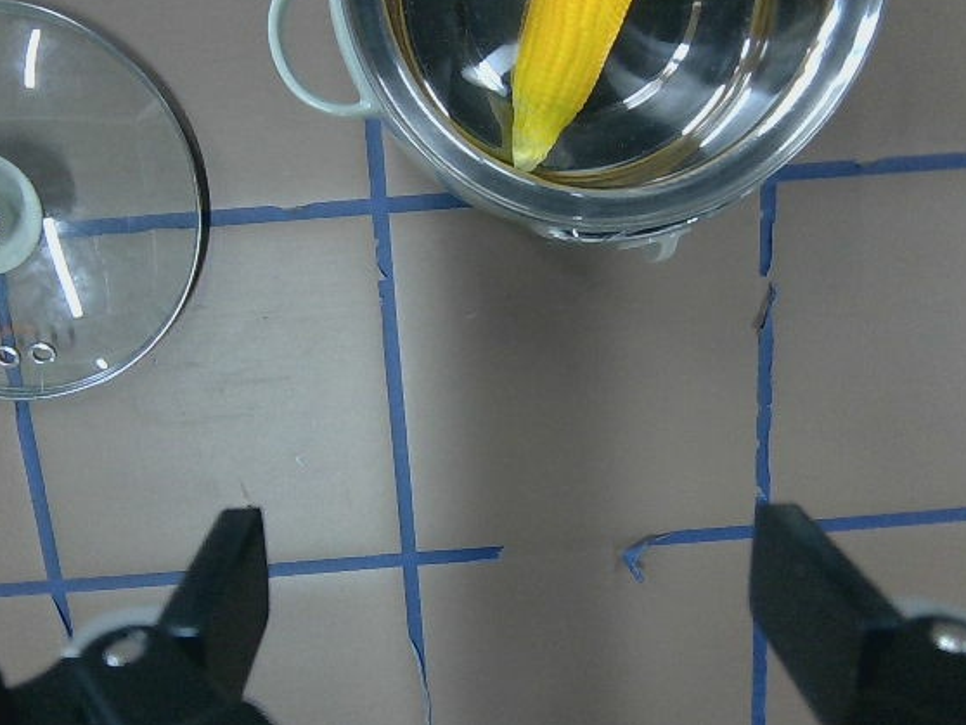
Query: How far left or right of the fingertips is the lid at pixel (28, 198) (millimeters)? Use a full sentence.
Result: The arm's lateral step to align the jaws with the lid at pixel (28, 198) is 252 mm left.
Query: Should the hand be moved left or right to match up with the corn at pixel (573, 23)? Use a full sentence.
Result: In the photo, the corn at pixel (573, 23) is found to the right of the gripper.
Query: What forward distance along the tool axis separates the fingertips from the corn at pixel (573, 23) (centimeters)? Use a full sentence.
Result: The along-axis distance from the fingertips to the corn at pixel (573, 23) works out to 26.6 cm.
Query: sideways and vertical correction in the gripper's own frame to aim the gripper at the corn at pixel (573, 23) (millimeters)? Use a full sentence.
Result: Aligning the claw with the corn at pixel (573, 23) in the tool frame takes 43 mm right and 136 mm up.
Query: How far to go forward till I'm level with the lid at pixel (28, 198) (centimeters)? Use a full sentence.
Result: Along where the gripper points, the separation between its tips and the lid at pixel (28, 198) is 30.2 cm.
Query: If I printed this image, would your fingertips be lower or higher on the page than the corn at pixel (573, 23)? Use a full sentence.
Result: The fingertips are lower in the image.
